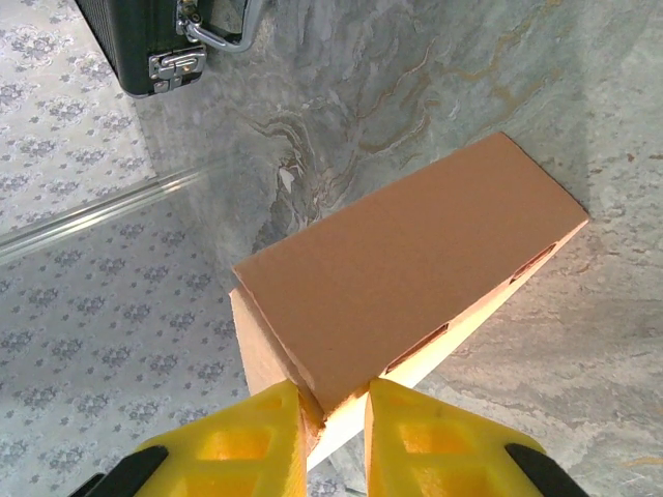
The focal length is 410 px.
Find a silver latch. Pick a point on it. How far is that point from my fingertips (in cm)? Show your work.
Where the fingertips would meet: pixel (337, 402), depth ≈ 9.3 cm
Silver latch: pixel (169, 67), depth ≈ 27.5 cm
Forward = object depth - fingertip depth = 27.5 - 9.3 = 18.2 cm
Right of the fingertips ≈ -11.3 cm
Down from the fingertips ≈ -16.0 cm
Straight-line distance = √(forward² + right² + down²) = √(18.2² + (-11.3)² + (-16.0)²) = 26.7 cm
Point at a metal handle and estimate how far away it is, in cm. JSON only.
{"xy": [190, 21], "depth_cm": 23.2}
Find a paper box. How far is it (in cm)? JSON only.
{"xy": [371, 294], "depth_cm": 9.6}
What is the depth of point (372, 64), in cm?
17.0
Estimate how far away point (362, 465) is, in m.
0.526
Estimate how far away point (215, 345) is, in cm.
78.3
